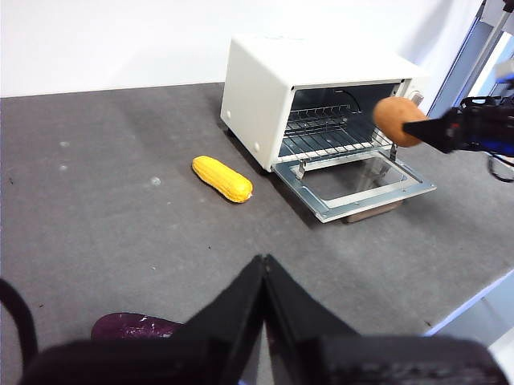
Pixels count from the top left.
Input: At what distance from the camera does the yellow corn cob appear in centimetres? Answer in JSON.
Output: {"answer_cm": 60.6}
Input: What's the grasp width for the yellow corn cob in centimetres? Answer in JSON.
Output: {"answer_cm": 4.0}
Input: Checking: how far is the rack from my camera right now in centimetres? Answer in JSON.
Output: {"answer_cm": 83.9}
